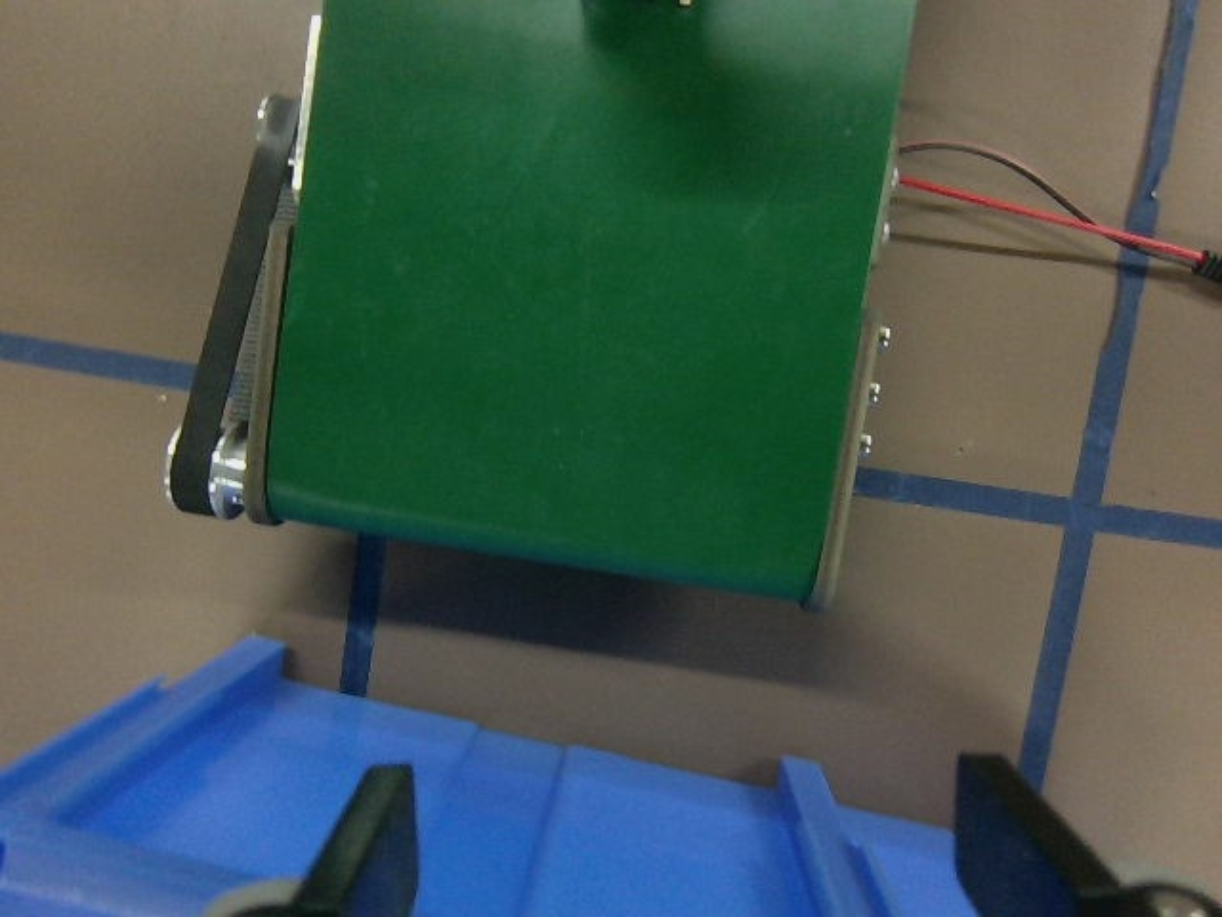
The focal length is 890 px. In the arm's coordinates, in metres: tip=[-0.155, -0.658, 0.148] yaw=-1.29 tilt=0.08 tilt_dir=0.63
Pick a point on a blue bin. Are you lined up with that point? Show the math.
Blue bin: at (205, 788)
Spot straight below the gripper: (662, 609)
Error right in the image ≈ -0.120 m
Error up in the image ≈ -0.027 m
Image right, in the arm's axes = (cos(yaw), sin(yaw)) = (cos(-1.29), sin(-1.29)) = (0.277, -0.961)
Image up, in the arm's axes = (-sin(yaw), cos(yaw)) = (0.961, 0.277)
Move = error right · image right + error up · image up = -0.120 · (0.277, -0.961) + (-0.027) · (0.961, 0.277) = (-0.059, 0.108) m
Target = tip + move = (-0.155, -0.658) + (-0.059, 0.108) = (-0.214, -0.550) m
Length of the move = √((-0.059)² + 0.108²) = 0.123 m
Lined up (within 0.02 m)? 0.123 ≥ 0.02, so no
